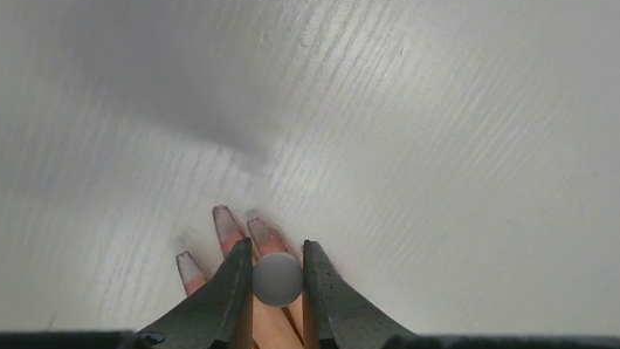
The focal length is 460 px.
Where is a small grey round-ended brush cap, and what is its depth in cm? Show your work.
Location: (277, 273)
Edges: (277, 253), (277, 306)
Apparent size = 306 - 253 = 53 px
Actual size ≈ 1.4 cm
Distance from the camera = focal length × actual size / apparent size = 460 × 1.4 / 53 = 12.2 cm
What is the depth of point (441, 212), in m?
0.204
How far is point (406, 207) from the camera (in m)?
0.200
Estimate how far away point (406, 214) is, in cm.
20.2
